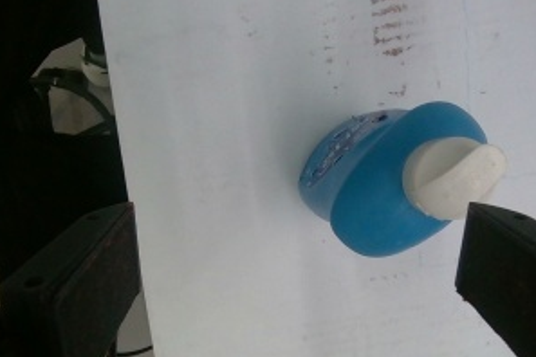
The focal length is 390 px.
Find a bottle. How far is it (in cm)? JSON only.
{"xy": [401, 166], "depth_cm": 16.8}
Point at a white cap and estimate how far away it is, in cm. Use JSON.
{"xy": [453, 170], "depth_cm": 14.3}
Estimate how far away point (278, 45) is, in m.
0.325
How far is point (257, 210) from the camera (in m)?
0.344
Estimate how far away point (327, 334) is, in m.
0.359
